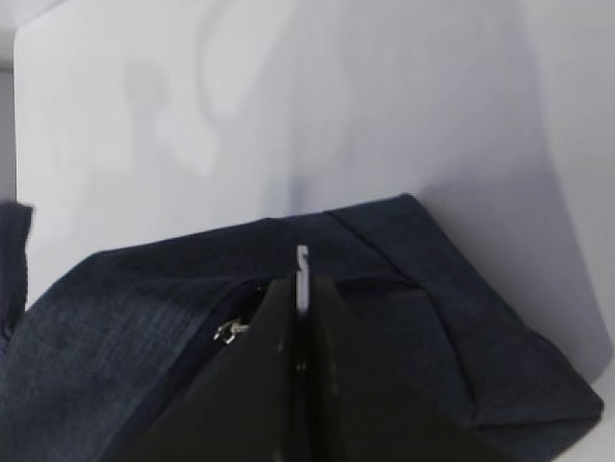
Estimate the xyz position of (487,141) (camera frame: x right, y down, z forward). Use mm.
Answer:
(87, -43, 244)

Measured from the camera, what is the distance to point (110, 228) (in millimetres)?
530

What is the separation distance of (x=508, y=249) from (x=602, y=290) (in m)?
0.042

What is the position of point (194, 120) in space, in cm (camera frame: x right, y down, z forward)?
(-9.2, -9.0, 41.0)

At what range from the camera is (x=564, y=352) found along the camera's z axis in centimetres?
23.4

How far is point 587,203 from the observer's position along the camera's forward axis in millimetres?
218

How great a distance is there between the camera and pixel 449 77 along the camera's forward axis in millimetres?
255

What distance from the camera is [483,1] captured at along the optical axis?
0.242 meters

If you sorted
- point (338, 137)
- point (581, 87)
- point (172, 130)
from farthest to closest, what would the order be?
point (172, 130) → point (338, 137) → point (581, 87)

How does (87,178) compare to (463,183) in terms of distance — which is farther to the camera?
(87,178)

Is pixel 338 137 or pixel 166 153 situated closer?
pixel 338 137

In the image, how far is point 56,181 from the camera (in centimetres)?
62.1

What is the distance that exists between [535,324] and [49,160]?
0.595m

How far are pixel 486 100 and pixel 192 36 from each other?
26.1 cm

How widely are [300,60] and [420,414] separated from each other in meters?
0.290

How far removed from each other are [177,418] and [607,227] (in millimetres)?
205

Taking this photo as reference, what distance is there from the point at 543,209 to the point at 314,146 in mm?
143

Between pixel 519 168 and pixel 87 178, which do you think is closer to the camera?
pixel 519 168

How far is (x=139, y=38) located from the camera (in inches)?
18.26

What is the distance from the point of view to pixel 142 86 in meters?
0.463

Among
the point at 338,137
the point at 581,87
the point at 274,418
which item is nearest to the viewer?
the point at 274,418

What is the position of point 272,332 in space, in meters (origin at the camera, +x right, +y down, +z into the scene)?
(-0.006, 0.018, 0.092)

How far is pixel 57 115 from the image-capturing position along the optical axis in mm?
606
